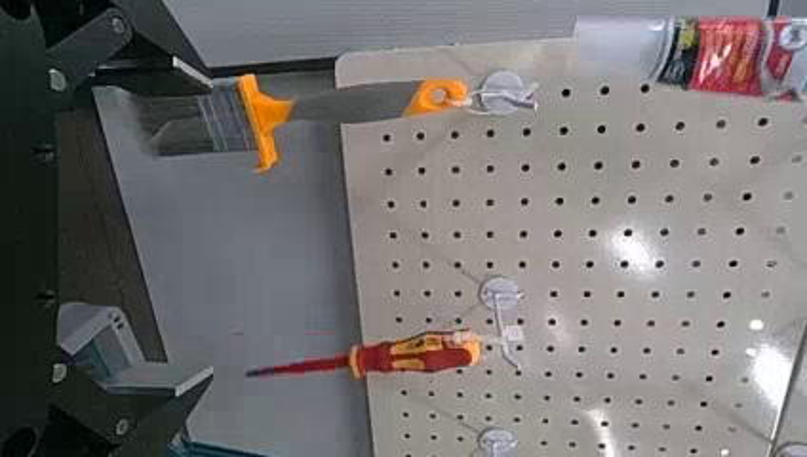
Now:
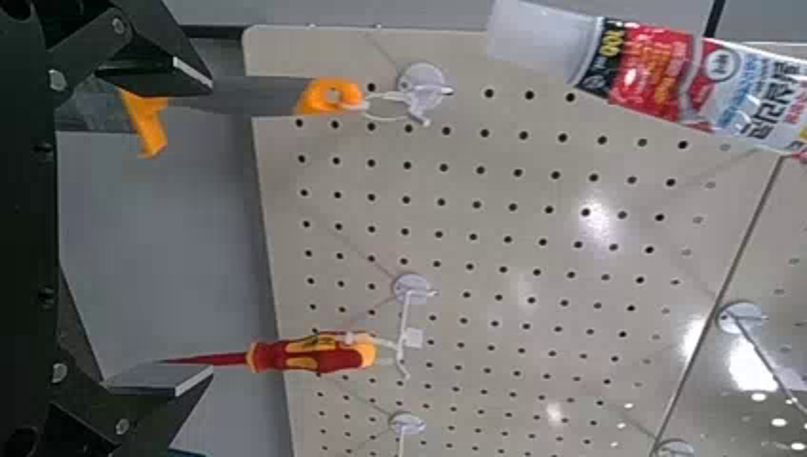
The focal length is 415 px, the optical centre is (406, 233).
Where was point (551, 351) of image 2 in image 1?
[645, 348]
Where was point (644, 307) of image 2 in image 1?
[740, 293]
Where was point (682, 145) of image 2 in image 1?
[762, 122]
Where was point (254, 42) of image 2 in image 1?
[344, 67]
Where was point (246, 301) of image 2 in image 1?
[328, 323]
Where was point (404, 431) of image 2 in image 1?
[495, 449]
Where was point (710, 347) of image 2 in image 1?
out of view
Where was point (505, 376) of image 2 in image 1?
[598, 379]
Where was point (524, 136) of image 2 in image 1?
[602, 130]
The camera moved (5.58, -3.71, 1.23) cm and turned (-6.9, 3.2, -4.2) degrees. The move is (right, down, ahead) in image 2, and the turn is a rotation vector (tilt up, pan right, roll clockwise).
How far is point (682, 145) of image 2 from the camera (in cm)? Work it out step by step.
Same point in image 1: (762, 122)
Lens distortion: small
With the camera's turn undone = (762, 122) rotated by (6.9, -3.2, 4.2) degrees = (744, 99)
Shift in x = 744 - 682 = 62 px
Pixels from centre = 744 - 406 = 338 px
Depth = (focal length × move right - pixels from centre × move ahead) / shift = (415 × 5.58 - 338 × 1.23) / 62 = (2315.7 - 415.74) / 62 = 1899.96 / 62 = 30.6 cm
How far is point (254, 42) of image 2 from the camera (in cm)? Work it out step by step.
Same point in image 1: (344, 67)
Lens distortion: small
With the camera's turn undone = (344, 67) rotated by (6.9, -3.2, 4.2) degrees = (331, -2)
Shift in x = 331 - 254 = 77 px
Pixels from centre = 331 - 406 = -75 px
Depth = (focal length × move right - pixels from centre × move ahead) / shift = (415 × 5.58 - (-75) × 1.23) / 77 = (2315.7 - (-92.25)) / 77 = 2407.95 / 77 = 31.3 cm
